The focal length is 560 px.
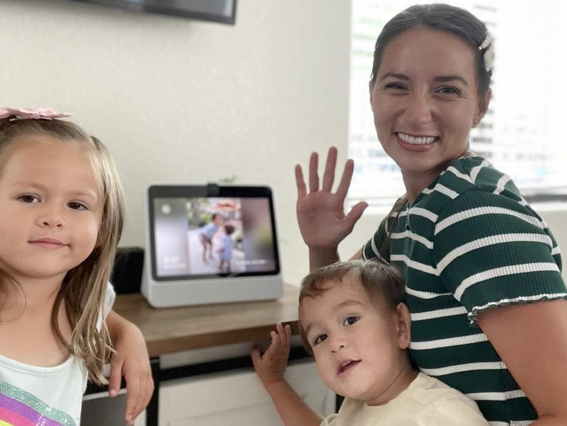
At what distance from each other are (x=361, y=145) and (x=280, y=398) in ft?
3.53

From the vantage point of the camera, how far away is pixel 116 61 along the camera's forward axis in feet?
4.82

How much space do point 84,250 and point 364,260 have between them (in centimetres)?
50

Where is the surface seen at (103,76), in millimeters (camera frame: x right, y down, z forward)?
(-464, -351, 1452)

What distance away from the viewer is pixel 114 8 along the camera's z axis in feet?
4.58

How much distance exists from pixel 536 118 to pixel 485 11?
21.4 inches

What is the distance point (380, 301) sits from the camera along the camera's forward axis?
3.09 feet

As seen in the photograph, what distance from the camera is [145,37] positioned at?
1505 mm

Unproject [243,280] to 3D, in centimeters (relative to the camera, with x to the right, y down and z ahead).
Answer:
(-10, 17, 138)

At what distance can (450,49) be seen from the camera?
0.91 metres

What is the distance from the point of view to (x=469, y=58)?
92cm

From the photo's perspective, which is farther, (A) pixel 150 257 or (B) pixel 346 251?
(B) pixel 346 251

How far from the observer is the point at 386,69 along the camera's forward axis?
980 millimetres

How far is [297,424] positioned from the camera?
110 cm

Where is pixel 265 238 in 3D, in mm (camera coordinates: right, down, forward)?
(-46, 66, 1461)

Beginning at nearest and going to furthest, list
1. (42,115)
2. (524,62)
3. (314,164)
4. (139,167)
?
(42,115), (314,164), (139,167), (524,62)

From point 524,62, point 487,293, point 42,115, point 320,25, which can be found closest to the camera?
point 487,293

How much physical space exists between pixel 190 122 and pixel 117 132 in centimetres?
21

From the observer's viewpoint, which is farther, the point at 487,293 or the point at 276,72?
the point at 276,72

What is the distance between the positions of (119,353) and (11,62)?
2.60 ft

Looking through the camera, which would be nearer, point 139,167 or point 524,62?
point 139,167

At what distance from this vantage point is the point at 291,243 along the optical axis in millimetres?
1786

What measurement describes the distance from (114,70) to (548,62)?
1.93 metres
